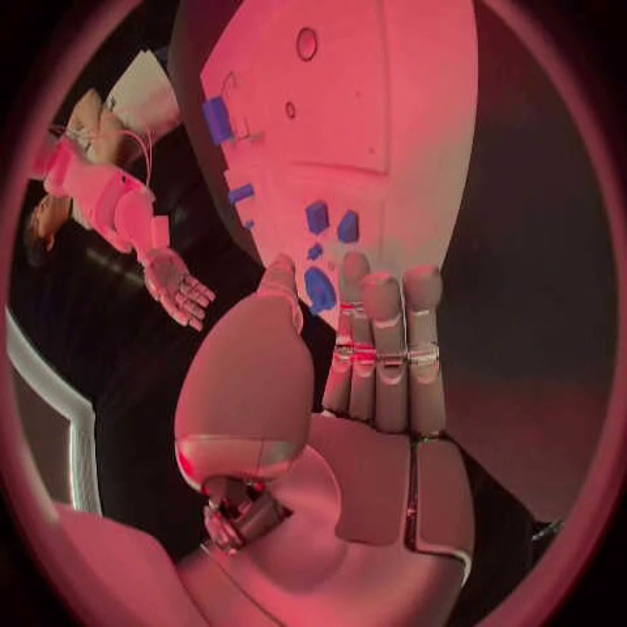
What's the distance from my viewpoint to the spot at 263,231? About 11.9 in
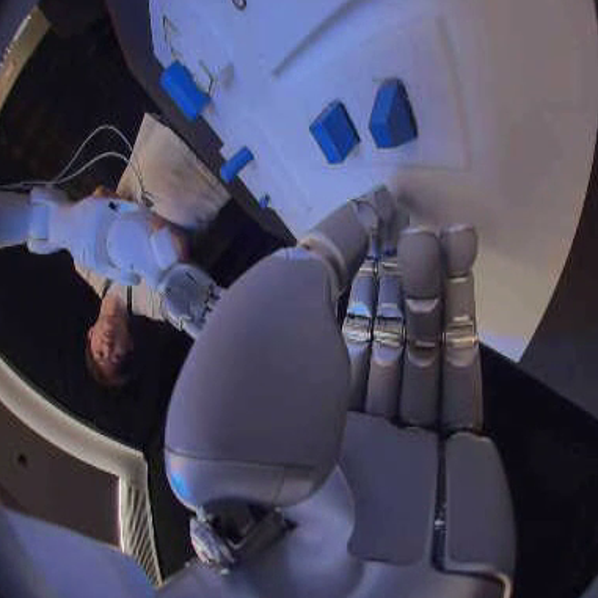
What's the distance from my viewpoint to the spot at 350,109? About 3.3 in
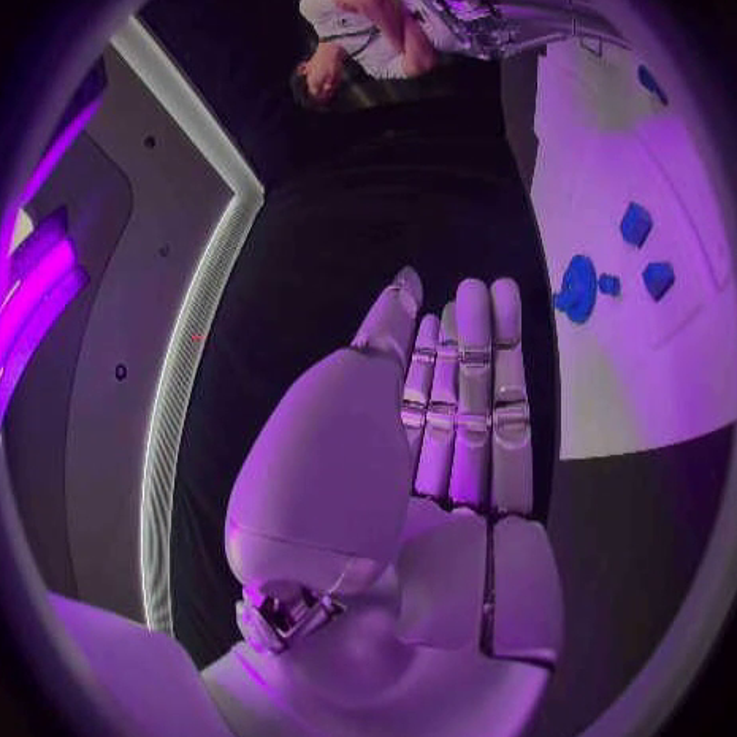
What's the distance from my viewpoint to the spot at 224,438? About 35.3 in
